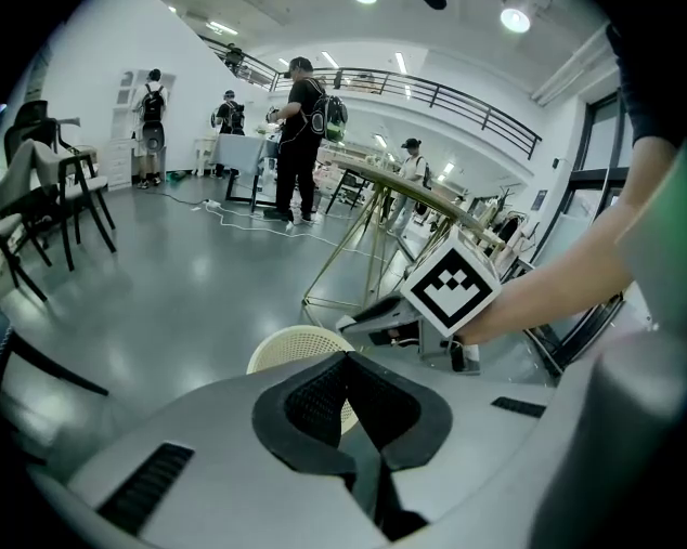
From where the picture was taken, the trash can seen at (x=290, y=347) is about 0.438 m away.
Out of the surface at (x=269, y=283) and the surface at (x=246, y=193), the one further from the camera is the surface at (x=246, y=193).
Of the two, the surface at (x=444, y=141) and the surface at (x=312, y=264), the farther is the surface at (x=444, y=141).
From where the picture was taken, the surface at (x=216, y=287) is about 0.754 m away.
